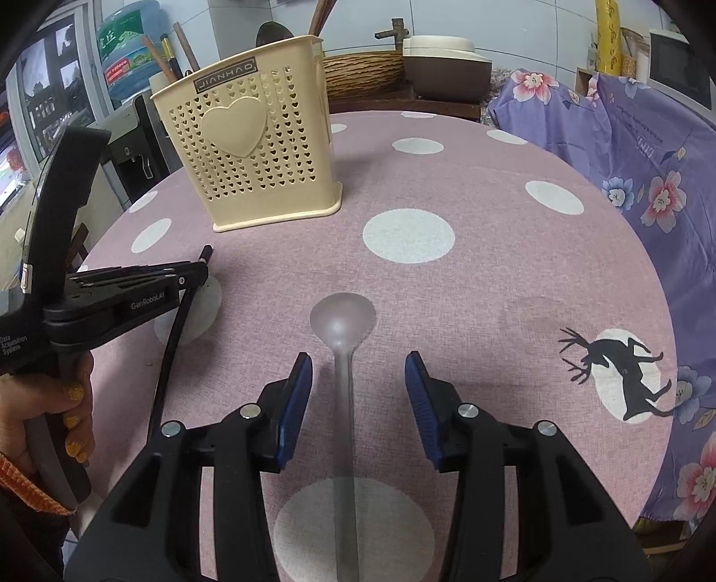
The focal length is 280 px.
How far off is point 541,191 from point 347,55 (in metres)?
0.653

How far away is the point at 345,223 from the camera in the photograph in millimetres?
225

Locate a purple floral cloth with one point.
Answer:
[649, 148]

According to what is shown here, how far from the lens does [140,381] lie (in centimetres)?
14.2

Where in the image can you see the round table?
(492, 278)

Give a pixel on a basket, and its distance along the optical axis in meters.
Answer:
(363,72), 0.588 meters

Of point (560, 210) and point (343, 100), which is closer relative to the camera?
point (560, 210)

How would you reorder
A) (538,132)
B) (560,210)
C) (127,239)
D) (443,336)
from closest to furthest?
1. (443,336)
2. (560,210)
3. (127,239)
4. (538,132)

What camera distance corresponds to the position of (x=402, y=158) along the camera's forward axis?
1.004ft

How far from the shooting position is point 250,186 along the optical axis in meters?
0.214

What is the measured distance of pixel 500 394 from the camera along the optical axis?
118 millimetres

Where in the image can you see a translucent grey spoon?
(343, 323)

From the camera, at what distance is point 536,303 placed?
0.491 ft

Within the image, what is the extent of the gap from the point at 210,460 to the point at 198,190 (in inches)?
9.13

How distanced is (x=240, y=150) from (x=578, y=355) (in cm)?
27.6

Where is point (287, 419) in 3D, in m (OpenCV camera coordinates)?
(-0.023, 0.042, 0.079)

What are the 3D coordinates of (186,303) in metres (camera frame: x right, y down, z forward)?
(-0.132, 0.011, 0.183)

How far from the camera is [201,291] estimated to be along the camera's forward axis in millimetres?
194

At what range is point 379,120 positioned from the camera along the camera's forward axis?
44.2cm

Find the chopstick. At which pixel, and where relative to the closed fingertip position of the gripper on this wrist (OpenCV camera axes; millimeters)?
[172, 340], offset (-132, 0, 31)

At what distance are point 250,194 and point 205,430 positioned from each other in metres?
0.203

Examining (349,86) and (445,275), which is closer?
(445,275)
